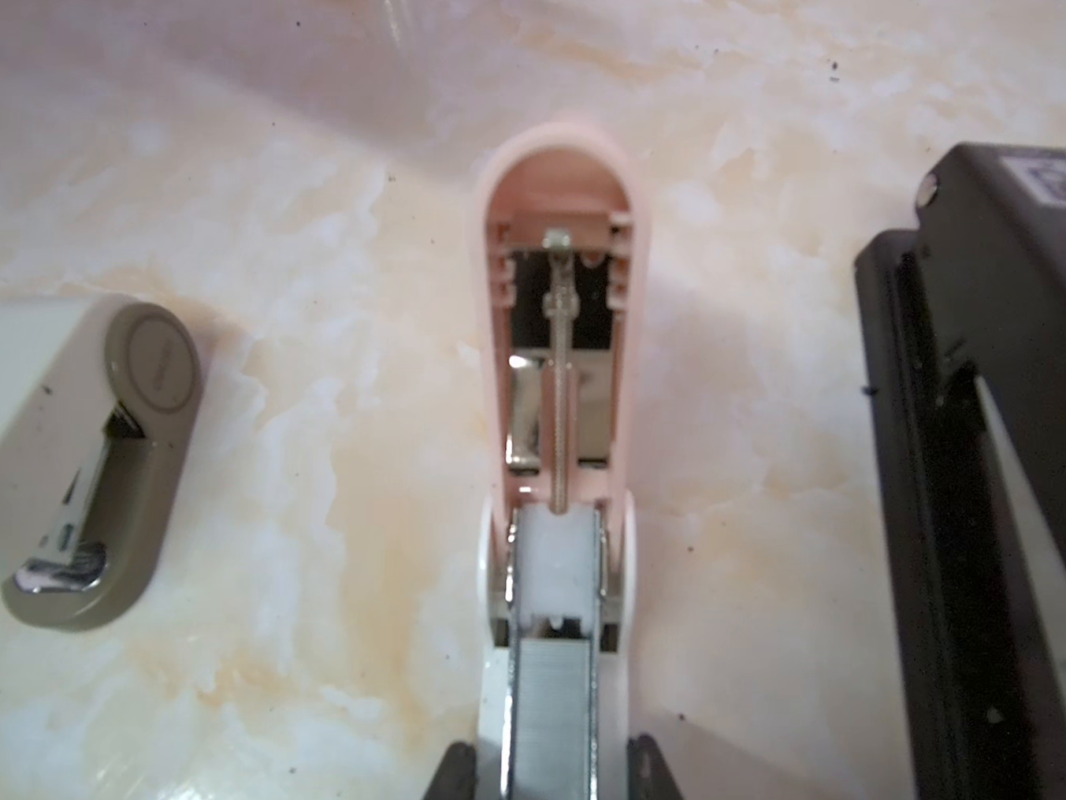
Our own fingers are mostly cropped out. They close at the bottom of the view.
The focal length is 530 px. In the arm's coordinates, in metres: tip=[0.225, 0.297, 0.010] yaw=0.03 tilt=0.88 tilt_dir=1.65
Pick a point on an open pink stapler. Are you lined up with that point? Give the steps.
Open pink stapler: at (559, 167)
Where the gripper would land if lowered straight down: (540, 771)
Error right in the picture ≈ 0.007 m
Error up in the picture ≈ 0.062 m
Picture right, in the arm's axes = (cos(yaw), sin(yaw)) = (cos(0.03), sin(0.03)) = (1.000, 0.030)
Picture up, in the arm's axes = (-sin(yaw), cos(yaw)) = (-0.030, 1.000)
Move = error right × picture right + error up × picture up = 0.007 × (1.000, 0.030) + 0.062 × (-0.030, 1.000) = (0.005, 0.062) m
New position = tip + move = (0.225, 0.297) + (0.005, 0.062) = (0.230, 0.359) m
Length of the move = √(0.005² + 0.062²) = 0.062 m
Lined up (within 0.02 m)? 0.062 ≥ 0.02, so no
